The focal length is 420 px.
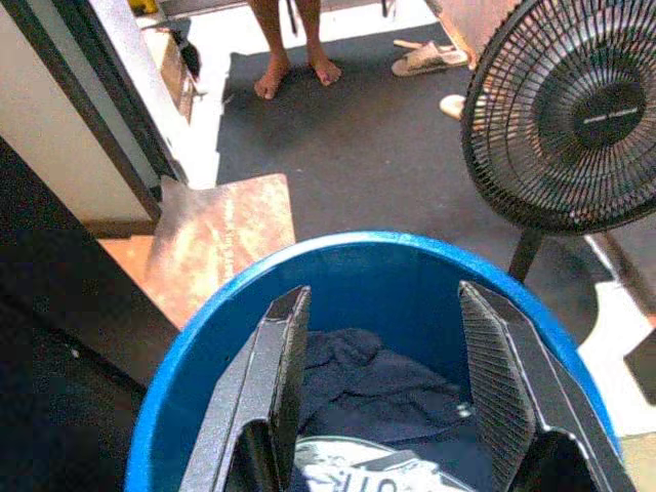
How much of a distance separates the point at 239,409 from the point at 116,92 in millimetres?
1073

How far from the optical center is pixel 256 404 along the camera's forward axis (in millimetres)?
71

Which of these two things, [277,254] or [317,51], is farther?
[317,51]

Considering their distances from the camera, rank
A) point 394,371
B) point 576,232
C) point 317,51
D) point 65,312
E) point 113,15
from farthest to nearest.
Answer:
1. point 317,51
2. point 113,15
3. point 576,232
4. point 394,371
5. point 65,312

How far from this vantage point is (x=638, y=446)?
688mm

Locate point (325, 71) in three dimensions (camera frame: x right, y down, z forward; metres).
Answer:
(-0.023, -0.595, 1.422)

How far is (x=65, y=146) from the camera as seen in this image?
909 mm

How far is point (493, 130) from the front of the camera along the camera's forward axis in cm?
52.9

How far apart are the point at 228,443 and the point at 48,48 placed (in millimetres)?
931

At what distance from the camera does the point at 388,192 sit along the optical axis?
3.559 feet

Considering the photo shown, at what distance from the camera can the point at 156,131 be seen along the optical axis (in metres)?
1.063

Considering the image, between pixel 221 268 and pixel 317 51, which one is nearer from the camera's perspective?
pixel 221 268

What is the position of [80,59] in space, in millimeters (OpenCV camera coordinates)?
(-529, -391, 877)

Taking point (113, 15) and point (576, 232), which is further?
point (113, 15)

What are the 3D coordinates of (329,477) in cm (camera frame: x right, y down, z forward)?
(-0.2, 21.0, 38.0)

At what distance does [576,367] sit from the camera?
253mm

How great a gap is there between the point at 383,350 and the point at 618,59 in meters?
0.410

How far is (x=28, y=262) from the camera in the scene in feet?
0.940

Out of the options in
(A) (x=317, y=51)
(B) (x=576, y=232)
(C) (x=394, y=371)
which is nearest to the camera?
(C) (x=394, y=371)

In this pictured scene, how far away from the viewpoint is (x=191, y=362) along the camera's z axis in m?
0.314

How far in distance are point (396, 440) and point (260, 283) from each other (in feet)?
0.652

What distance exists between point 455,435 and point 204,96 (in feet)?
4.656

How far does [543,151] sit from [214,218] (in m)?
0.809
